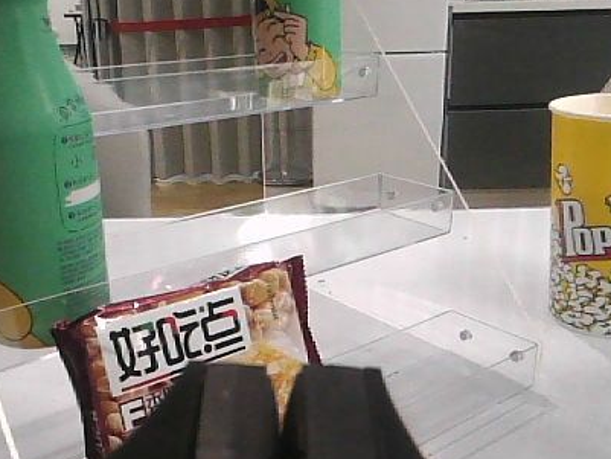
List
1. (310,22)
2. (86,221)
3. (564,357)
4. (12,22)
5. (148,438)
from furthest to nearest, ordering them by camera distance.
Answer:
(564,357) > (310,22) > (86,221) > (12,22) > (148,438)

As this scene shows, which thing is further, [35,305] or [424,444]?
[424,444]

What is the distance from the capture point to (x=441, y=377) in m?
0.548

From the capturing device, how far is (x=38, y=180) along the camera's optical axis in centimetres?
35.3

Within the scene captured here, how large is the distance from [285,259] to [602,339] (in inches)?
11.73

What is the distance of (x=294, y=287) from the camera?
1.369 ft

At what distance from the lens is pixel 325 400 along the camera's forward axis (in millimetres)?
99

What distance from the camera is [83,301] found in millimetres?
371

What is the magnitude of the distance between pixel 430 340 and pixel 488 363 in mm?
56

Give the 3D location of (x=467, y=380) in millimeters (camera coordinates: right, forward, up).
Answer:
(117, 542, -109)

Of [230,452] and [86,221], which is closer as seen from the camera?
[230,452]

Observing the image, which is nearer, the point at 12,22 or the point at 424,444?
the point at 12,22

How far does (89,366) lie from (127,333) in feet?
0.075

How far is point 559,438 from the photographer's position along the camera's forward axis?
472 millimetres

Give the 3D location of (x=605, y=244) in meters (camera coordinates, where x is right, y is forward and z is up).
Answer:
(0.228, 0.577, -0.012)

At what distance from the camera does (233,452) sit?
8.9 cm

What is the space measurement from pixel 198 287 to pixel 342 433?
0.295 m

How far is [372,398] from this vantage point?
0.102 metres

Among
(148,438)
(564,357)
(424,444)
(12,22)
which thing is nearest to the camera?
(148,438)

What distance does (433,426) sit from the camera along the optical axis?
487 mm

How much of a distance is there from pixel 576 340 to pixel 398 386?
0.533 ft

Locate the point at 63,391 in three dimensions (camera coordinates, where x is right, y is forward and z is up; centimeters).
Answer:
(-17.6, 53.6, -11.7)

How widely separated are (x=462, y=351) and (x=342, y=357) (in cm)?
9.4
